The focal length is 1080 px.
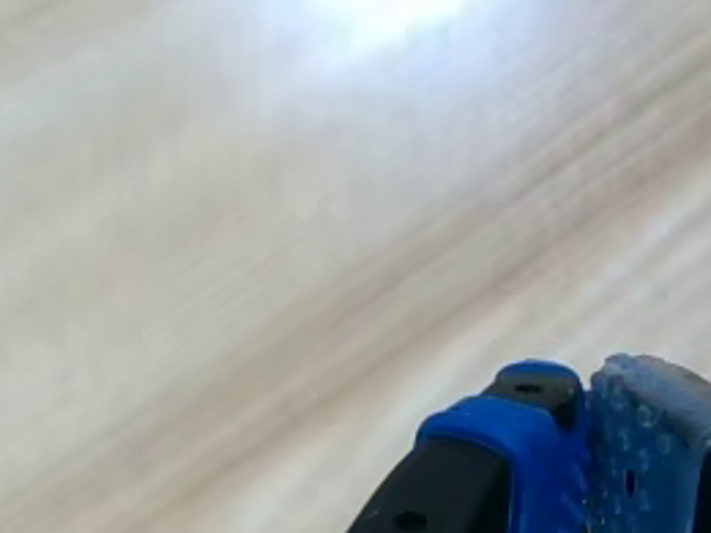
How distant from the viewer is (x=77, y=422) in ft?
0.65

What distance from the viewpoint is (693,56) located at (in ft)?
0.69

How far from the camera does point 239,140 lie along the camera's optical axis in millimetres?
208

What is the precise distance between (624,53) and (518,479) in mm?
131

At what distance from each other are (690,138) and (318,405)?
8.9 cm

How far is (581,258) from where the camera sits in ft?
0.67

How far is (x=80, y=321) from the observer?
201 mm

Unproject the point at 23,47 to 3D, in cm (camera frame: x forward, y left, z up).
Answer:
(21.2, 6.0, 4.0)

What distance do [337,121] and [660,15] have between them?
0.07m

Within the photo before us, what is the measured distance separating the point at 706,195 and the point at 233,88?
0.09 meters

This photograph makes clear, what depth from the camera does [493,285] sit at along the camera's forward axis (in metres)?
0.20

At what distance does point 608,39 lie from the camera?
0.21 metres

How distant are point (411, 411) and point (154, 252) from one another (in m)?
0.06

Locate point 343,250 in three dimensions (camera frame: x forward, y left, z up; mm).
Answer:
(203, 2, 3)

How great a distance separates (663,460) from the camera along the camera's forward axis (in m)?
0.10

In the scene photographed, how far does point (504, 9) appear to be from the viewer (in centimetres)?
21.3

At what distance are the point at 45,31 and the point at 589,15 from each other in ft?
0.34

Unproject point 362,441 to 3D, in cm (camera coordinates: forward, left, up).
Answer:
(19.6, -0.1, -3.2)
